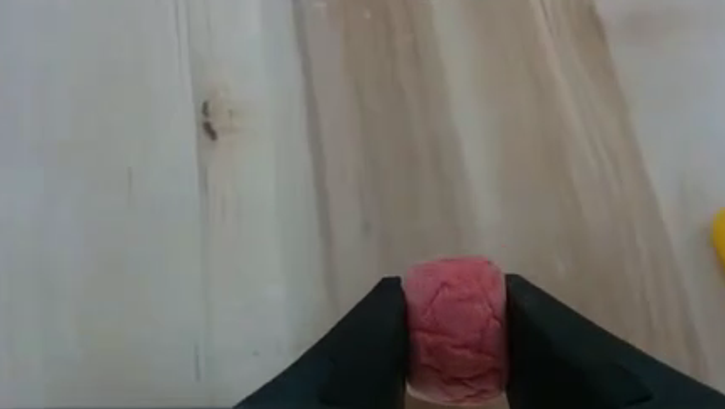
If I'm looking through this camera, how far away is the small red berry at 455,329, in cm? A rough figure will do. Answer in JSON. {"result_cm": 9}
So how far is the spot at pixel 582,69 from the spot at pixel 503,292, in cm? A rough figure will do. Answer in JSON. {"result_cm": 7}
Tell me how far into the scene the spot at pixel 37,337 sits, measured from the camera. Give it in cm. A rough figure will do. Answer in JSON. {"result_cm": 12}
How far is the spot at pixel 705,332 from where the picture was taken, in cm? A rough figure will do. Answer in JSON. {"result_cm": 11}
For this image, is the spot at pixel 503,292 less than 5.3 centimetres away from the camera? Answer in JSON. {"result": false}
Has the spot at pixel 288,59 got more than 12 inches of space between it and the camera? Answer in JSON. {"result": false}
